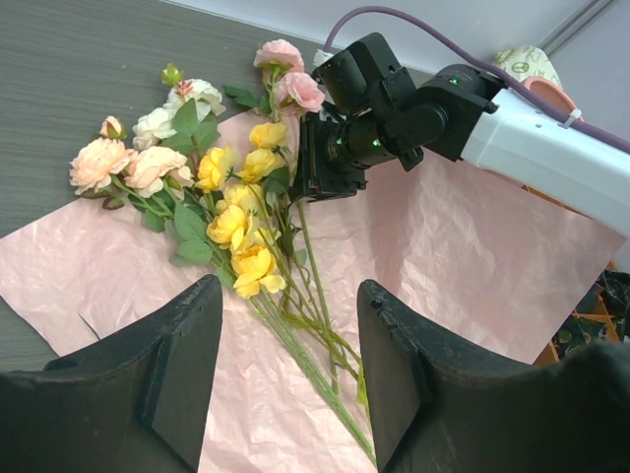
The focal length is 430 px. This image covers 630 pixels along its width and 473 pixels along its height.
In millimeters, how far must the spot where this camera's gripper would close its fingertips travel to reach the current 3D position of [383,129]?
301

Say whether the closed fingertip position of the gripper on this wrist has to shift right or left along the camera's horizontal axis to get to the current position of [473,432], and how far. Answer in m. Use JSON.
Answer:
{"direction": "right", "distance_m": 0.031}

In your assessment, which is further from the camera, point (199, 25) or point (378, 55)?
point (199, 25)

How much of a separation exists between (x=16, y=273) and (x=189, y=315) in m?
0.384

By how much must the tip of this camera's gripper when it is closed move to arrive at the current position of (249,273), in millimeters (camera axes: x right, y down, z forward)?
(-62, 22, 315)

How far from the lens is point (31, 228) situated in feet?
1.351

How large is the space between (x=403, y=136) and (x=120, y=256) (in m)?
0.315

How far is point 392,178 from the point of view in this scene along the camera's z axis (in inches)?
22.71

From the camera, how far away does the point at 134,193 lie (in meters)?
0.467

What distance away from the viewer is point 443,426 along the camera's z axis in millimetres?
64

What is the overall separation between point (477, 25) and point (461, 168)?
513 mm

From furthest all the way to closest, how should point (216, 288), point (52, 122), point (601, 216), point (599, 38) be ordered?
point (599, 38)
point (52, 122)
point (601, 216)
point (216, 288)

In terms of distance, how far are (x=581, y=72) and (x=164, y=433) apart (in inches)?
42.03

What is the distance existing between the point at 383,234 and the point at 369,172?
0.101 meters

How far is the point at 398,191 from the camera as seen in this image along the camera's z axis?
22.24 inches

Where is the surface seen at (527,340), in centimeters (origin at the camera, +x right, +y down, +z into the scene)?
(24.5, 12.0, 50.1)

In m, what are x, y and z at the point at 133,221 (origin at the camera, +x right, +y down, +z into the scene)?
(-0.206, -0.017, 0.472)

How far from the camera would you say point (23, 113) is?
18.63 inches

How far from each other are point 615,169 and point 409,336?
0.325m

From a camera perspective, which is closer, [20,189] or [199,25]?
[20,189]

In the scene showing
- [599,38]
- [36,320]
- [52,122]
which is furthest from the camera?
[599,38]

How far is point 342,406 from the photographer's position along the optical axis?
48.3 cm

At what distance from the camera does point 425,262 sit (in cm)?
53.7

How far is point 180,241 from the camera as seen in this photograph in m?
0.485

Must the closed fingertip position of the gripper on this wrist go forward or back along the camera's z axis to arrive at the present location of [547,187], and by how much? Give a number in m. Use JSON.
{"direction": "forward", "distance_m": 0.215}

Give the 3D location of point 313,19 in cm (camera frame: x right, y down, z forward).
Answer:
(-0.3, -39.1, 76.6)

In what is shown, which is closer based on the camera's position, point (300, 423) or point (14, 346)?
point (14, 346)
